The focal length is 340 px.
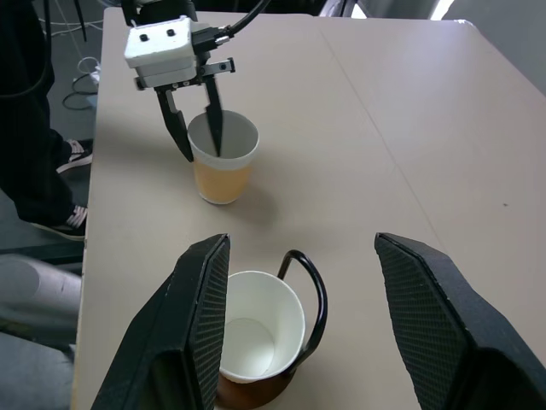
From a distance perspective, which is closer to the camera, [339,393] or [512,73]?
[339,393]

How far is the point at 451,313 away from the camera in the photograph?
6.5 cm

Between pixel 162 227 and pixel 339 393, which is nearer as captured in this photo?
pixel 339 393

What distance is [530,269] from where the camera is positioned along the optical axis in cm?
40.1

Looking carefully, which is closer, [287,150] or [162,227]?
[162,227]

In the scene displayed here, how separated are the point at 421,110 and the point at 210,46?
16.84 inches

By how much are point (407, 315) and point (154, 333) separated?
59 millimetres

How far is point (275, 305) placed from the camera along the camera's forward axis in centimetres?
27.5

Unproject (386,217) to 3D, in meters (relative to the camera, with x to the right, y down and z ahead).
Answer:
(0.146, 0.015, 0.417)

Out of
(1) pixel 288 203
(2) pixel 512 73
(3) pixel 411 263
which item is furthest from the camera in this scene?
(2) pixel 512 73

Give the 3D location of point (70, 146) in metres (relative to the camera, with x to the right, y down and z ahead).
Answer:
(-0.778, -0.230, 1.312)

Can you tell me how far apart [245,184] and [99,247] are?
6.55 inches

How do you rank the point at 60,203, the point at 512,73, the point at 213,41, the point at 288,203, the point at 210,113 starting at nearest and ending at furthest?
the point at 213,41 → the point at 210,113 → the point at 288,203 → the point at 512,73 → the point at 60,203

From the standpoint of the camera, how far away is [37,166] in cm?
97.0

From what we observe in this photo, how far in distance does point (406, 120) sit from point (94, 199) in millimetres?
469

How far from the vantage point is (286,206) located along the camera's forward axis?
0.403 metres

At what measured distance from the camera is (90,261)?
334mm

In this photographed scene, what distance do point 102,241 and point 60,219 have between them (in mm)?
918

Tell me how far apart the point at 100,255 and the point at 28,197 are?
88.7cm

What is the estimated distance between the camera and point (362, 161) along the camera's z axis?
0.470m

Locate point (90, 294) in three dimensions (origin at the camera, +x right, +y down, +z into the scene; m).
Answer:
(-0.168, 0.084, 0.316)

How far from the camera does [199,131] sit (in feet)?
1.149

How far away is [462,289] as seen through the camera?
0.070 metres
